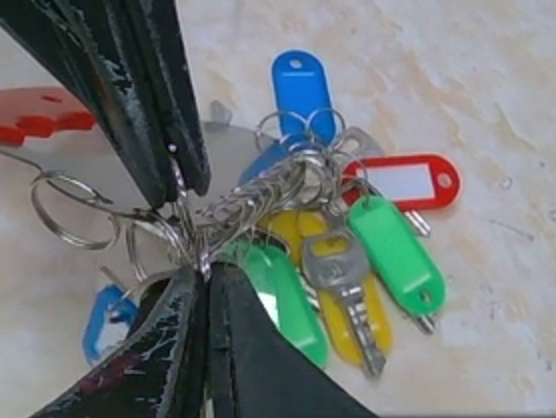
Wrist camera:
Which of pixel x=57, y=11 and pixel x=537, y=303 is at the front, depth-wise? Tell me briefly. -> Should be pixel x=57, y=11.
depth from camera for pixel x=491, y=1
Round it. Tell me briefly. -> 39 cm, roughly.
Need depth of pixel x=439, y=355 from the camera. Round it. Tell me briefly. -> The camera is 28 cm from pixel x=439, y=355.
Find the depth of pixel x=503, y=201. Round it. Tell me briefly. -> About 33 cm from the camera.
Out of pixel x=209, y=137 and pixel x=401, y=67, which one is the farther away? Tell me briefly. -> Pixel x=401, y=67, I'd say.
